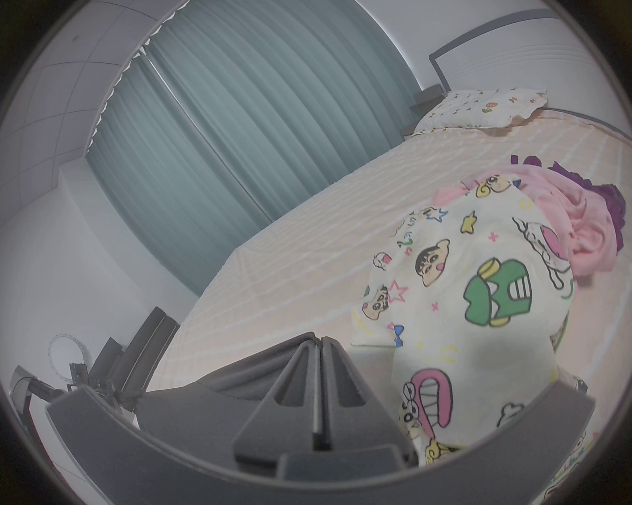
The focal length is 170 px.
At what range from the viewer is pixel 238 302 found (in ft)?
1.644

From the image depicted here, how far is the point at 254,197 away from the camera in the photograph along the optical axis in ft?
4.618

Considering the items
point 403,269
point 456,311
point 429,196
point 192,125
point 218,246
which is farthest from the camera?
point 218,246

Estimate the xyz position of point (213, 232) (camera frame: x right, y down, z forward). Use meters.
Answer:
(-1.071, -0.212, 1.616)

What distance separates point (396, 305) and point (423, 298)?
0.093 ft

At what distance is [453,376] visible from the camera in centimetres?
7.0

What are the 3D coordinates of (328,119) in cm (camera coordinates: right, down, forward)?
(9.4, -102.1, 109.9)

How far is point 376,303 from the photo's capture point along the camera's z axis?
7.51 inches

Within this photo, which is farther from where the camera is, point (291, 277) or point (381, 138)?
point (381, 138)

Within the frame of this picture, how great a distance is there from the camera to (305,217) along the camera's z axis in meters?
0.786

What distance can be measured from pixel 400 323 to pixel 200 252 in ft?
7.047

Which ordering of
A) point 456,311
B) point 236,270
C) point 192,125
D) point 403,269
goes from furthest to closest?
1. point 192,125
2. point 236,270
3. point 403,269
4. point 456,311

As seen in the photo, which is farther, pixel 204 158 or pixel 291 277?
pixel 204 158

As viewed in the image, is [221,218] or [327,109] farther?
[221,218]

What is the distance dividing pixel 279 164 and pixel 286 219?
60.3 centimetres

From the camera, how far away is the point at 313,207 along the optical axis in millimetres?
833

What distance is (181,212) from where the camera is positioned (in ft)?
4.897

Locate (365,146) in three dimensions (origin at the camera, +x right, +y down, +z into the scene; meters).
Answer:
(0.398, -0.857, 1.207)

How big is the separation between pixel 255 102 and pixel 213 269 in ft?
5.868

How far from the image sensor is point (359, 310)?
0.690ft

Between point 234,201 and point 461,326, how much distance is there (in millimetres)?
1676

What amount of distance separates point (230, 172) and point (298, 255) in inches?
49.47

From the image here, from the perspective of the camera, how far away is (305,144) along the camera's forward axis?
1.199m
